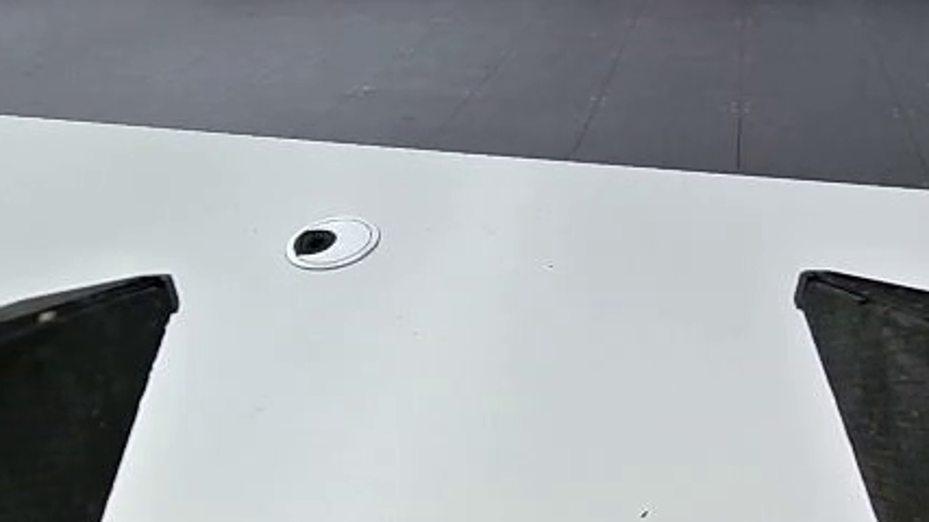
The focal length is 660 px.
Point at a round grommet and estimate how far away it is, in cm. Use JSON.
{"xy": [329, 244], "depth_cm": 41.5}
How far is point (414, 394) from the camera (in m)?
0.30
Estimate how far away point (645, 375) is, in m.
0.30
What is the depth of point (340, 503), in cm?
26.0
